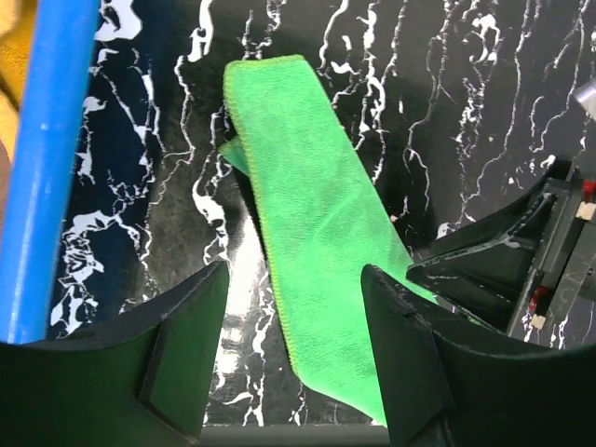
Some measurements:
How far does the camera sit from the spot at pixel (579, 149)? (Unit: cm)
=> Looks like 37.9 cm.
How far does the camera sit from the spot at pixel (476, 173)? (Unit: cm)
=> Looks like 34.1 cm.
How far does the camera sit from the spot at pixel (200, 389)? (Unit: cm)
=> Looks like 11.4 cm.
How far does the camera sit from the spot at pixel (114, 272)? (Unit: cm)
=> Looks like 25.6 cm.
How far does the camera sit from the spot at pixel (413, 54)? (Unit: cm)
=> Looks like 30.6 cm.
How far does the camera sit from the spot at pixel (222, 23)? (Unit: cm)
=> Looks like 25.7 cm.
